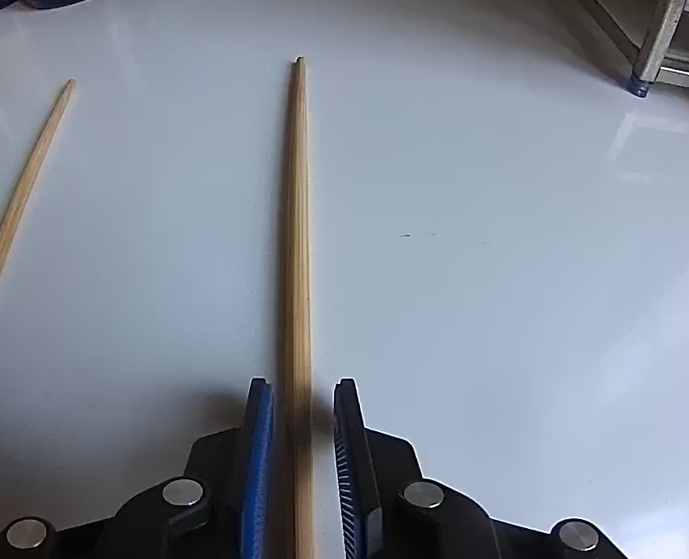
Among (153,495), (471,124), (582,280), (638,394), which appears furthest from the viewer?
(471,124)

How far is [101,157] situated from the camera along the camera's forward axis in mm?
183

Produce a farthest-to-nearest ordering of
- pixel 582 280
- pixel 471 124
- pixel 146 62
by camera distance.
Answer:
pixel 146 62
pixel 471 124
pixel 582 280

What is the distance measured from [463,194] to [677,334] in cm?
9.3

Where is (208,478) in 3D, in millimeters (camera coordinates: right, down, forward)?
(-24, 36, 82)

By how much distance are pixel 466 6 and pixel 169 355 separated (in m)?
0.253

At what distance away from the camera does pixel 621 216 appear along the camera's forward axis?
0.173 meters

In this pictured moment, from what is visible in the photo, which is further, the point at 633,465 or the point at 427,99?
the point at 427,99

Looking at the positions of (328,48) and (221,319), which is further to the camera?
(328,48)

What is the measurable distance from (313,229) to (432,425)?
7.4 centimetres

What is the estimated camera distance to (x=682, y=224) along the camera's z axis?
173 millimetres

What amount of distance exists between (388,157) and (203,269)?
80 millimetres

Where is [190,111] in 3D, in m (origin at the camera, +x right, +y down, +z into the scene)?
(-0.064, -0.072, 0.197)

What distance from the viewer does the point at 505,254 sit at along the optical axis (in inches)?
6.35

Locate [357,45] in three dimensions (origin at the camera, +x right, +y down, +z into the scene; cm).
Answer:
(0.8, -11.5, 22.8)

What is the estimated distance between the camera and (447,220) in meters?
0.168

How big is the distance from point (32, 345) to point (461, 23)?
10.11 inches

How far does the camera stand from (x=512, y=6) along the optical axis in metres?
0.263

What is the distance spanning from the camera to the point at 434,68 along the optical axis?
0.218 m

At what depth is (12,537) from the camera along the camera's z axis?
0.185 feet

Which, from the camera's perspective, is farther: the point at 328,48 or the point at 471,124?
the point at 328,48

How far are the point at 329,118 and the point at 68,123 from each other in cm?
12.0

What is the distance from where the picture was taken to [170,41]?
0.760 ft
